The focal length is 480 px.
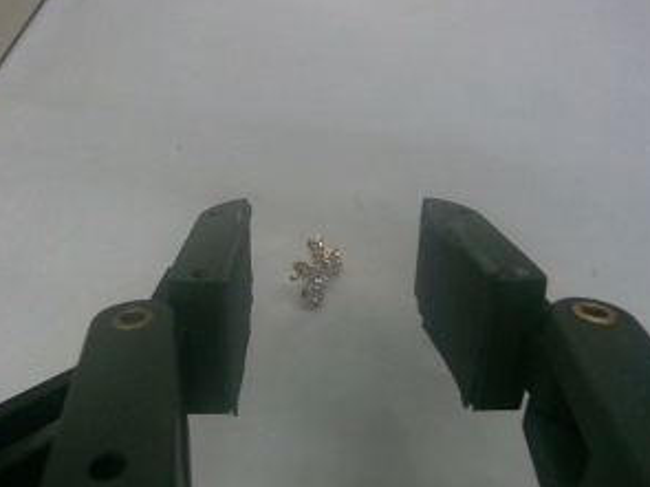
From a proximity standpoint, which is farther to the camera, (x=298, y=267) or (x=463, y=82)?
(x=463, y=82)

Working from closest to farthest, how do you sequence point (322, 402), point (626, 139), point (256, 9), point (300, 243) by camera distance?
point (322, 402) → point (300, 243) → point (626, 139) → point (256, 9)

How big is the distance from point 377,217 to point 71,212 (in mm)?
90

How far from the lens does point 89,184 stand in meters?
0.14

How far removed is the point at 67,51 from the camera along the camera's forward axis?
0.551ft

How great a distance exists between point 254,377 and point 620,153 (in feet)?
0.45

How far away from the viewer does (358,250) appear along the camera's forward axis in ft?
0.45

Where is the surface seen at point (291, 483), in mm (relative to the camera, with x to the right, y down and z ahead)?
(-7, 54, 106)

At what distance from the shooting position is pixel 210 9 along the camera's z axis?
0.18 m

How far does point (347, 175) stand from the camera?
0.488ft

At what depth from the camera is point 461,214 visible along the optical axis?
0.320ft

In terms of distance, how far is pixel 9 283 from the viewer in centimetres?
12.5

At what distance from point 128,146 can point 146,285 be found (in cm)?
5.0

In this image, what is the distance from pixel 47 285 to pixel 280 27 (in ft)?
0.40

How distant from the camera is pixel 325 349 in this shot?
0.12m

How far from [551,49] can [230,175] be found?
0.425 feet

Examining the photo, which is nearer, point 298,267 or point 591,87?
point 298,267

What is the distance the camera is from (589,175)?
15.4 centimetres

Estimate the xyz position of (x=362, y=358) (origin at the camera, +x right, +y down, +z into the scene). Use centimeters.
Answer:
(0.9, 2.9, 12.2)

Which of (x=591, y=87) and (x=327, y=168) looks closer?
(x=327, y=168)

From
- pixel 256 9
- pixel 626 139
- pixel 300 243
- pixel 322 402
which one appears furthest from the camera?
pixel 256 9

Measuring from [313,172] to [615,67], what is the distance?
4.76 inches

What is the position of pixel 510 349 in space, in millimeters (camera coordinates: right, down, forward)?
(30, 17, 78)
